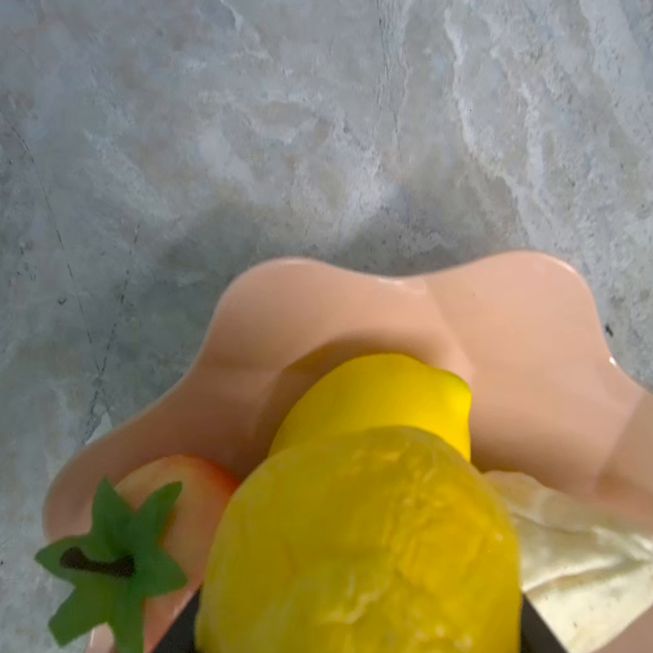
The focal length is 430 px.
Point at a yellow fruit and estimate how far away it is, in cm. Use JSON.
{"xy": [363, 597], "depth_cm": 5.6}
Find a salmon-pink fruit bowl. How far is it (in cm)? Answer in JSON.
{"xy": [498, 318], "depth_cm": 15.8}
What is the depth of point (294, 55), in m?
0.212
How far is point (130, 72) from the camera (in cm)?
21.5
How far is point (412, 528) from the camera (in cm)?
6.1
